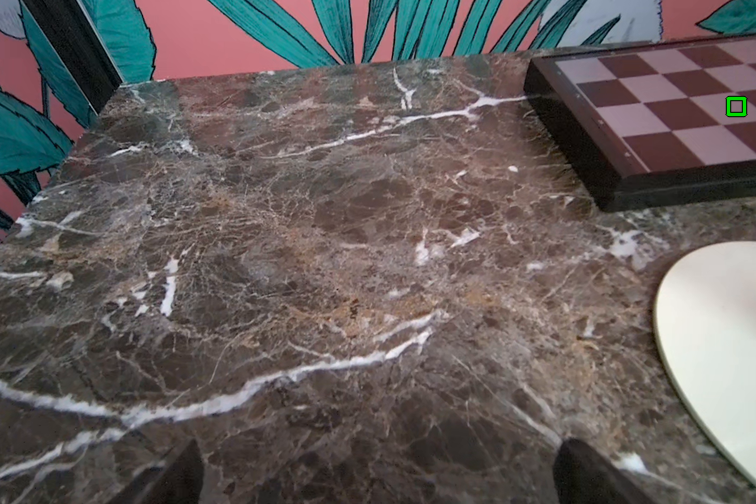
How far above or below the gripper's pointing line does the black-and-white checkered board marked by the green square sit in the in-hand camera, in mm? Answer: up by 60
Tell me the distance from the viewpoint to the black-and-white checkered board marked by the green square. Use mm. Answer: 235
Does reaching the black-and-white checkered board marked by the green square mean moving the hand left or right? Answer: right
